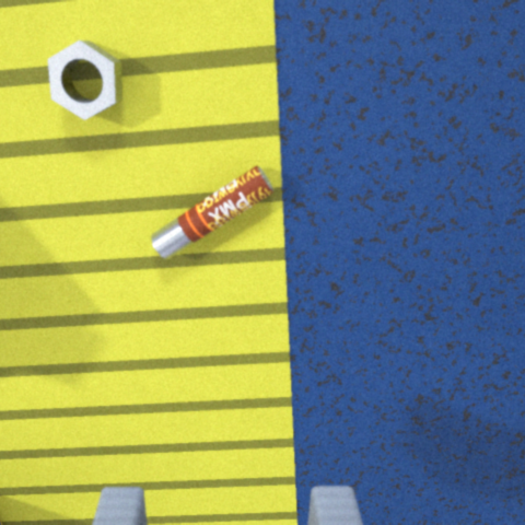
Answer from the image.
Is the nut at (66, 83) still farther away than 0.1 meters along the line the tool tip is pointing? no
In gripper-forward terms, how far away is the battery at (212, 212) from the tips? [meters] 0.071 meters
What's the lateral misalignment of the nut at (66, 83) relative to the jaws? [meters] left: 0.049 meters
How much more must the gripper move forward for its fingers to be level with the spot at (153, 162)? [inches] 3.2 inches
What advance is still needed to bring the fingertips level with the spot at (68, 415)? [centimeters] 8.3 centimeters
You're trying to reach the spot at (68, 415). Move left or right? left
